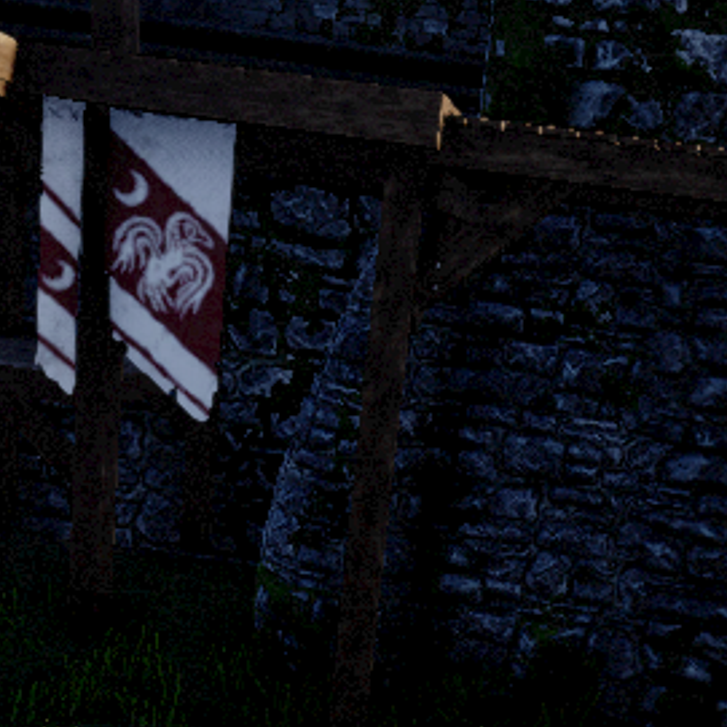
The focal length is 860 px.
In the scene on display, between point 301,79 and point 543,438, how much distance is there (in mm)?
4336

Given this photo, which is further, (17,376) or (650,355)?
(17,376)

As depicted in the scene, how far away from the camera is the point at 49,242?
841 cm

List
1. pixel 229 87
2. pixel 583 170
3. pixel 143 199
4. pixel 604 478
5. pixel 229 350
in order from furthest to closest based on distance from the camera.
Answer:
pixel 229 350 → pixel 604 478 → pixel 143 199 → pixel 229 87 → pixel 583 170

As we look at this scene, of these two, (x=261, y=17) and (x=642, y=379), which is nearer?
(x=642, y=379)

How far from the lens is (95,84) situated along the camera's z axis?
806 cm

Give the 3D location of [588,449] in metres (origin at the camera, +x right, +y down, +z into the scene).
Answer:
(2.51, 0.96, 9.14)

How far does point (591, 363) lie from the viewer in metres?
9.24

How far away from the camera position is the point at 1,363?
10620 mm

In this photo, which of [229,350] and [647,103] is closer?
[647,103]

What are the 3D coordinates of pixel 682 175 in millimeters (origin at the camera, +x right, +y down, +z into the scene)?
(2590, -1504, 6716)

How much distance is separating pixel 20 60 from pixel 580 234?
5441mm

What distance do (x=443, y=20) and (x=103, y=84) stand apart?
18.7 feet

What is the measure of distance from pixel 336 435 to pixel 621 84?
502 cm

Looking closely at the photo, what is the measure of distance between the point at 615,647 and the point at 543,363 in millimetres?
3261

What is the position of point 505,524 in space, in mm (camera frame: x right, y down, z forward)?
(1601, 1800, 9261)

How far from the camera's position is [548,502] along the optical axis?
920cm

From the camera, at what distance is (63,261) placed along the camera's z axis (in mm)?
8479

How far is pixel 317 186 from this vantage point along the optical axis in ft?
43.4

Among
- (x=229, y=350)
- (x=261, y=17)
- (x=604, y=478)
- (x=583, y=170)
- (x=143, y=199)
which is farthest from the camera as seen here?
(x=229, y=350)

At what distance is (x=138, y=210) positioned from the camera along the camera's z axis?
333 inches

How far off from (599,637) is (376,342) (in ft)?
13.9

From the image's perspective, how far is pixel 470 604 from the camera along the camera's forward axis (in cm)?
934
